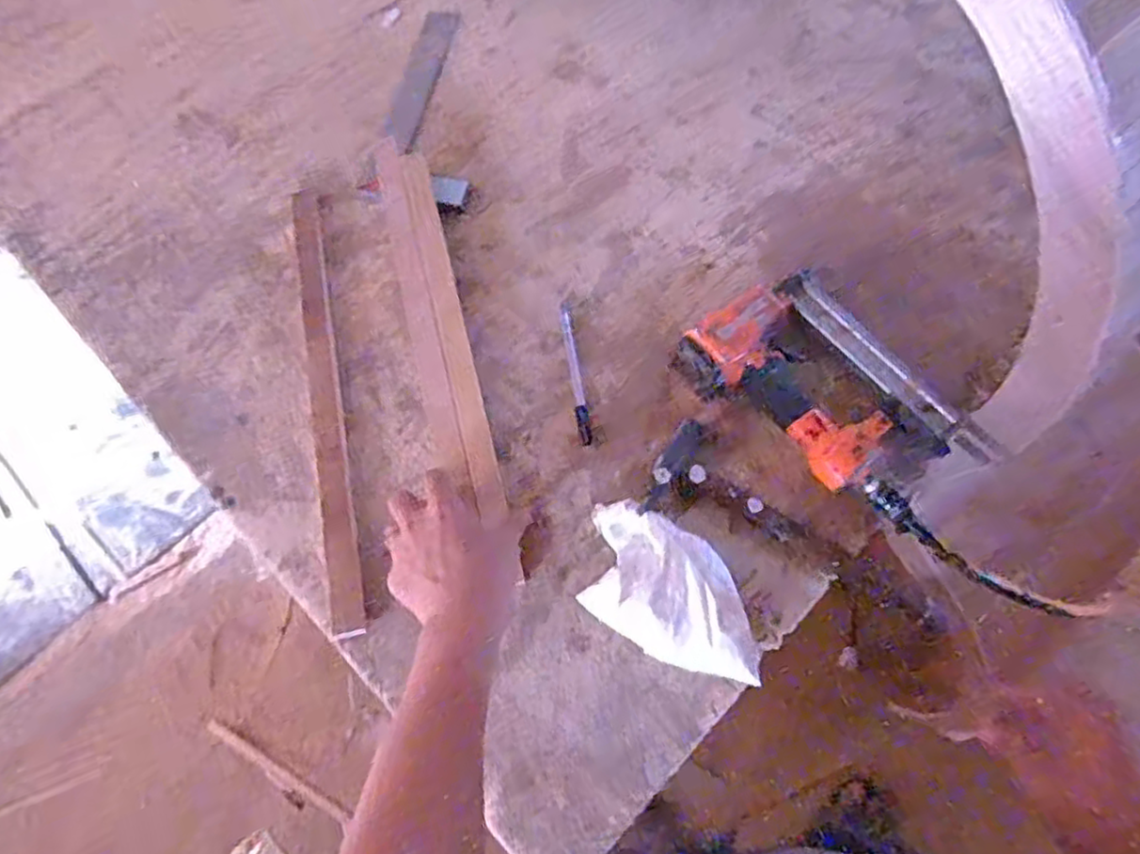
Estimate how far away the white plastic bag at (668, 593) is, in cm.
56.4
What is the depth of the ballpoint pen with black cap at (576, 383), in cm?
66.0
